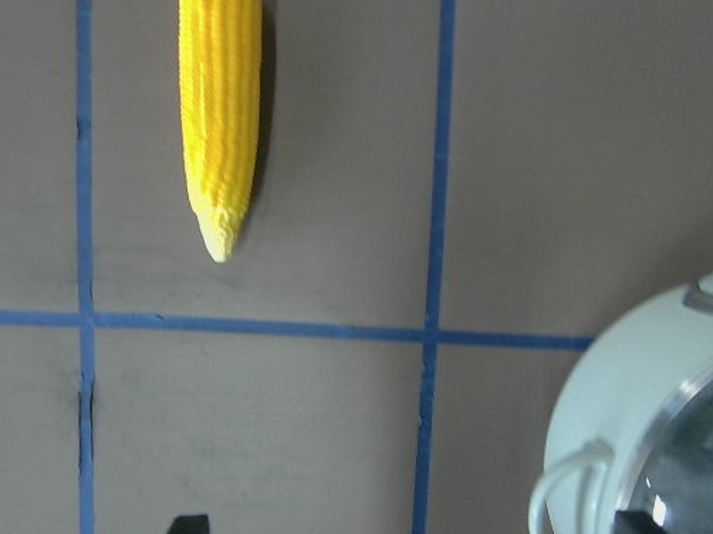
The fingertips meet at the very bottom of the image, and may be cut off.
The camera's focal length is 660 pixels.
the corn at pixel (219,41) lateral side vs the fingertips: left
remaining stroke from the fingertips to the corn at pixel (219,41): 26.7 centimetres
